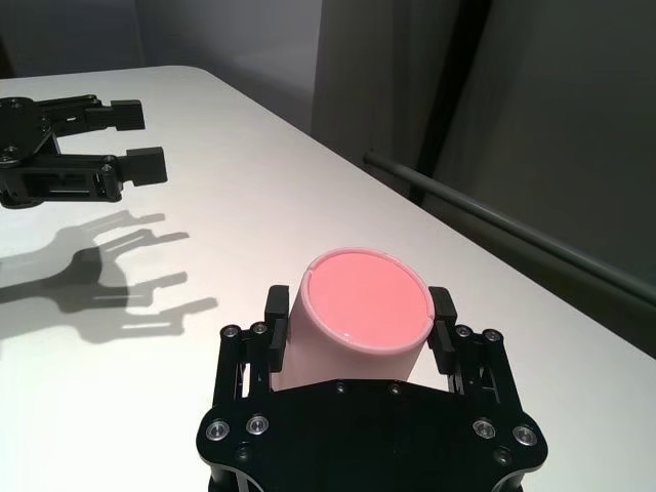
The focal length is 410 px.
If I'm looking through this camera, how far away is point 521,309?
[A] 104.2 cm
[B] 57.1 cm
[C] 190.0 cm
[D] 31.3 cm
[D]
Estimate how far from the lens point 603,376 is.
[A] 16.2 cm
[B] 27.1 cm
[B]
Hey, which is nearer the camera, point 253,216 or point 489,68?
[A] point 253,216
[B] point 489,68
[A]
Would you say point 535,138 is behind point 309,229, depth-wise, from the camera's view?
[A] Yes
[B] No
[A]
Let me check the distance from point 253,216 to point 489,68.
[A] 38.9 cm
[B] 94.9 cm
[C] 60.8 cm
[C]
